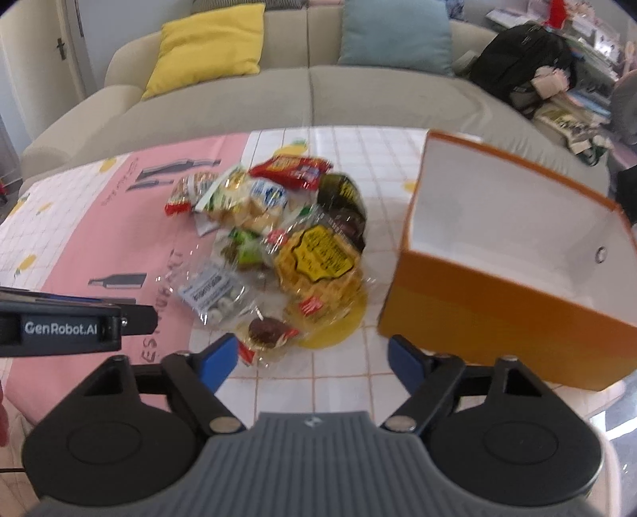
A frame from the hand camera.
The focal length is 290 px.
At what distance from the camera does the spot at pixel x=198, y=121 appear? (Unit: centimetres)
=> 65.0 centimetres
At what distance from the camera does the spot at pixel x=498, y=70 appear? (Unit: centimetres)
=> 74.7 centimetres
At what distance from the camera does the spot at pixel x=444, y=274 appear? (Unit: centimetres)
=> 18.9 centimetres
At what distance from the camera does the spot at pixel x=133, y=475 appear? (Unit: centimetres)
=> 3.6 centimetres
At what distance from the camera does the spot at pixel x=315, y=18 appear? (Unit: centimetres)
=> 93.2 centimetres
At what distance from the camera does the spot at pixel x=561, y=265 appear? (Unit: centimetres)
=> 32.2 centimetres
